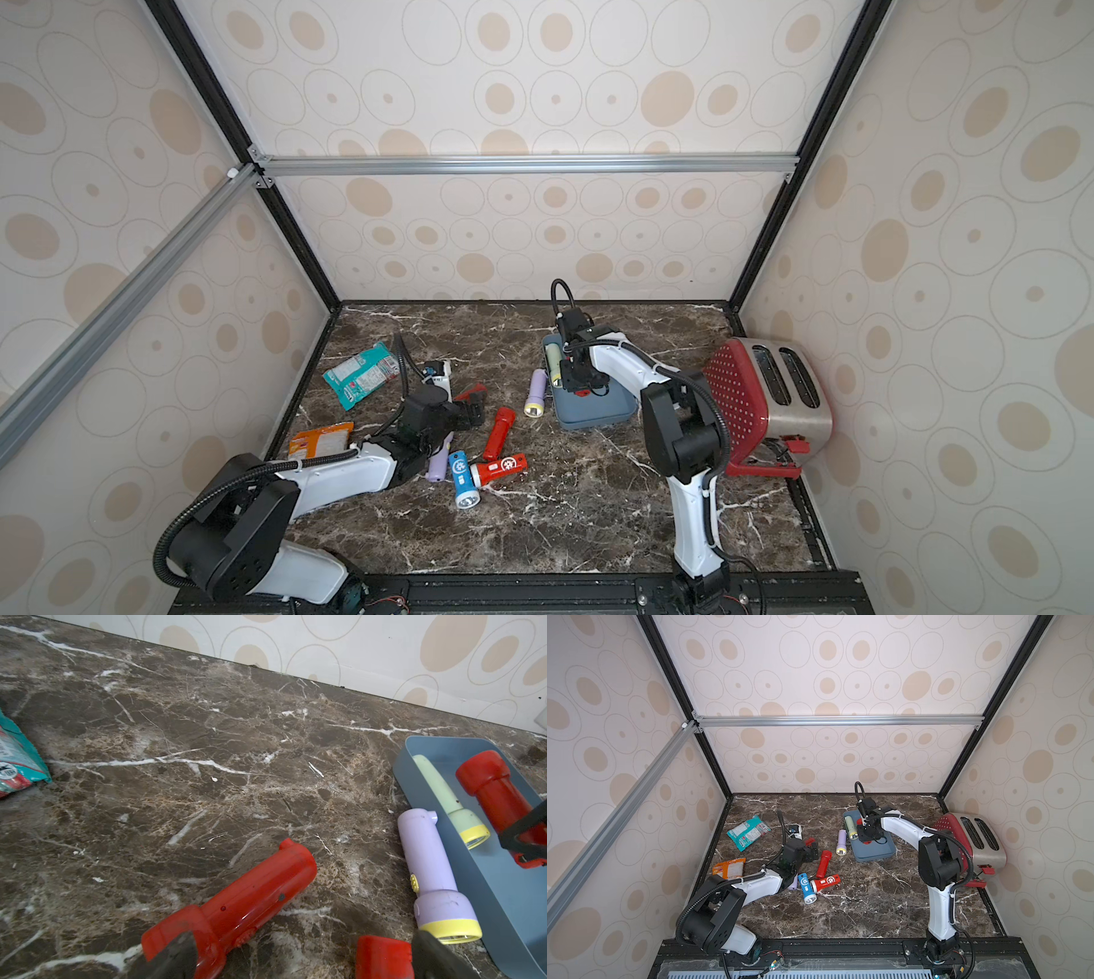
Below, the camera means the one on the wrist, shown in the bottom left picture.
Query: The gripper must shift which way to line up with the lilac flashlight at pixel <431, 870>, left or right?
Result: right
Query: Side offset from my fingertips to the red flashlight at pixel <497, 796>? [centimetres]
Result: 20.9 to the right
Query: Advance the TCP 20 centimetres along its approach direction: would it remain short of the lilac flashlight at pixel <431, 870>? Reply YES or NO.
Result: NO
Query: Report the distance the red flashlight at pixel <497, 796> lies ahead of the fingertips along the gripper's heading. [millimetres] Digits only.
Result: 164
